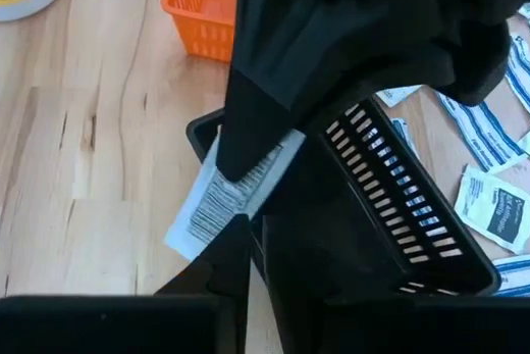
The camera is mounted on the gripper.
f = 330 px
<question>Gripper needs clearance from the thin white packet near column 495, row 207. Right or left?
A. right B. left</question>
<answer>B.</answer>
<question>Which direction, right or left, gets the thin white packet over to the black basket near column 369, row 240?
A. left B. right</question>
<answer>A.</answer>
<question>In image coordinates, is the orange basket near column 199, row 21 located right or left of the black basket near column 369, row 240?
A. right B. left</question>
<answer>B.</answer>
<question>To be placed on the thin white packet, does the orange basket near column 199, row 21 have to go down or up in the frame?
A. down B. up</question>
<answer>A.</answer>
<question>Compared to the black basket near column 369, row 240, which way vertically is the orange basket near column 199, row 21 in the image, down or up?
A. up B. down</question>
<answer>A.</answer>
